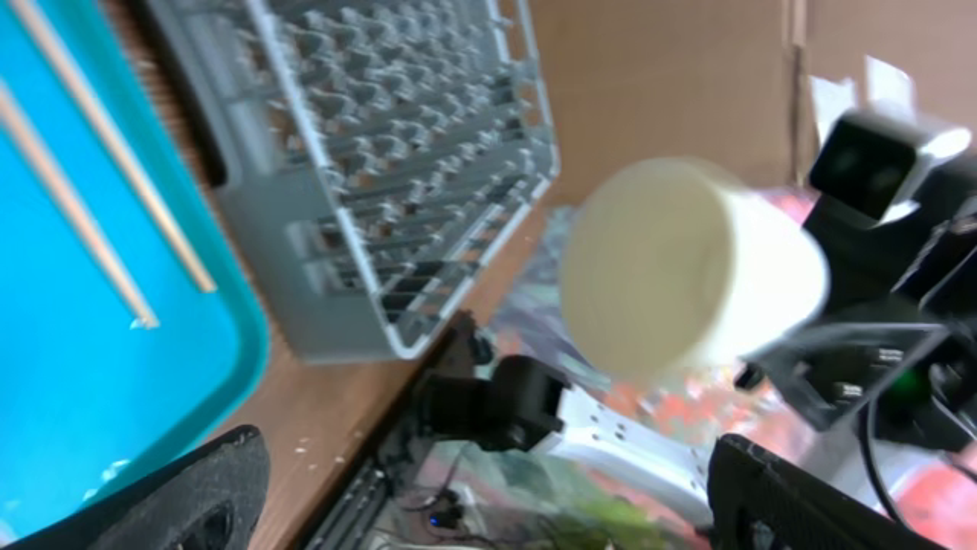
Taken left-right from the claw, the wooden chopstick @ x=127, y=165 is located 22.1 cm to the left.
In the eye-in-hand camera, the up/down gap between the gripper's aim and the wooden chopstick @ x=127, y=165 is 0.1 cm up.
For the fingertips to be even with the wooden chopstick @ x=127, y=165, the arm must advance 22.7 cm.
